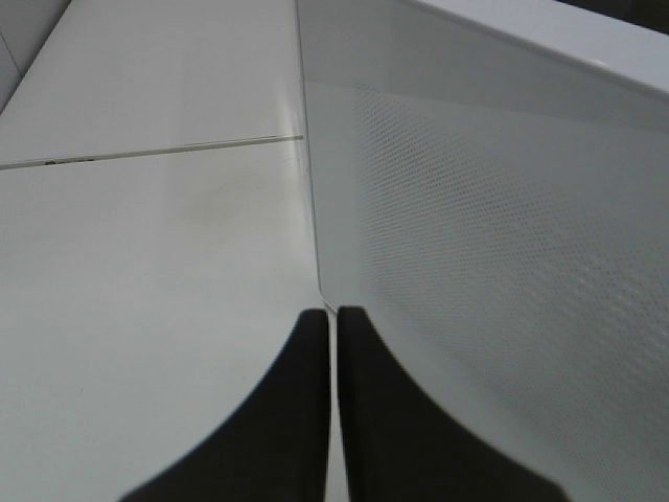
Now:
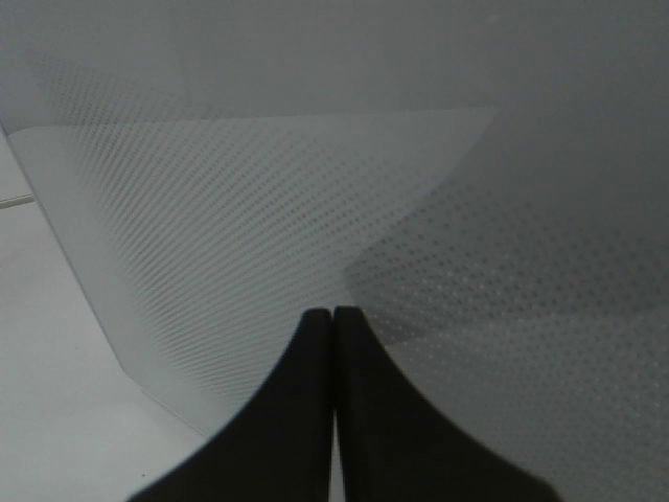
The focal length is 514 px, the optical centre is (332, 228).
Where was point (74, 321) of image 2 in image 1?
[271, 244]
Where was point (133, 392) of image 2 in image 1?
[319, 304]
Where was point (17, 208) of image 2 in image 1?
[217, 147]
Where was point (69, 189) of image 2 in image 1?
[341, 158]
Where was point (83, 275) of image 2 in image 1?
[319, 215]
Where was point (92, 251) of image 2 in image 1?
[339, 201]
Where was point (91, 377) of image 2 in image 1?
[288, 287]
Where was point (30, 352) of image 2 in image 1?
[242, 262]
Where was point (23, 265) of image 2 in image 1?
[228, 194]
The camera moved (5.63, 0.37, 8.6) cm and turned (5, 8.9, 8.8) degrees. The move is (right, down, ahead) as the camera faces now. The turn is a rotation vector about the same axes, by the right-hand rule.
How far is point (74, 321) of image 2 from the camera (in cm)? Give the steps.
In image 1: (271, 244)
Lens distortion: small
Corrected for the turn = (271, 244) rotated by (-5, -8.9, -8.8) degrees = (194, 306)
Shift in x = 194 - 74 = 120 px
Pixels from centre = 194 - 332 = -138 px
Depth = (focal length * move right - pixels from centre * move ahead) / shift = (514 * 5.63 - (-138) * 8.6) / 120 = (2893.82 - (-1186.8)) / 120 = 4080.62 / 120 = 34.0 cm
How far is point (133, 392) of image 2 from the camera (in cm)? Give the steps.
In image 1: (319, 304)
Lens distortion: small
Corrected for the turn = (319, 304) rotated by (-5, -8.9, -8.8) degrees = (253, 359)
Shift in x = 253 - 133 = 120 px
Pixels from centre = 253 - 332 = -79 px
Depth = (focal length * move right - pixels from centre * move ahead) / shift = (514 * 5.63 - (-79) * 8.6) / 120 = (2893.82 - (-679.4)) / 120 = 3573.22 / 120 = 29.8 cm
